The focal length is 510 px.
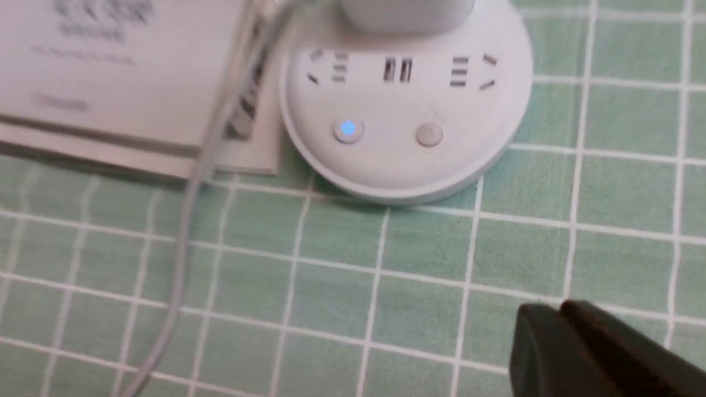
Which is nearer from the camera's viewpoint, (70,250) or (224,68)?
(224,68)

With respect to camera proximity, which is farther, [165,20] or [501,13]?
[165,20]

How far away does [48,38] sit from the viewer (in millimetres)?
325

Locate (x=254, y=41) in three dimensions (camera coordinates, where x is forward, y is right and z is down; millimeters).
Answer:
(314, -59, -94)

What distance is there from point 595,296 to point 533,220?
0.158 ft

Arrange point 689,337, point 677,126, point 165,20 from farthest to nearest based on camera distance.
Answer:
point 165,20 → point 677,126 → point 689,337

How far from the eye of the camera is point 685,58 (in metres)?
0.27

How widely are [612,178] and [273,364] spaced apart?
0.21 metres

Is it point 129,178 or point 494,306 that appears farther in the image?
point 129,178

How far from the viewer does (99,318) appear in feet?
1.04

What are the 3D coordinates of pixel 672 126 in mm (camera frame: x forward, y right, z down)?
(267, 167, -38)

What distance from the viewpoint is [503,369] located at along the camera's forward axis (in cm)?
26.0

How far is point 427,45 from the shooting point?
0.897 ft

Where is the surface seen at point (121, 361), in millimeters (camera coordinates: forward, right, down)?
(309, -137, 97)

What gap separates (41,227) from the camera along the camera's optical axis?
0.34 metres

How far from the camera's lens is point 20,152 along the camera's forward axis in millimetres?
354

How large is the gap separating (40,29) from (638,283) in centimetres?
37.6

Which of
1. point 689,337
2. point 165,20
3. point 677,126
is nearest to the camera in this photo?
point 689,337

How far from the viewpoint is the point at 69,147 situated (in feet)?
1.04

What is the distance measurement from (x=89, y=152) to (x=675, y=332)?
0.33 meters

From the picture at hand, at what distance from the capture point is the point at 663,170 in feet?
0.86

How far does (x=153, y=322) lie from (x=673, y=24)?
340mm
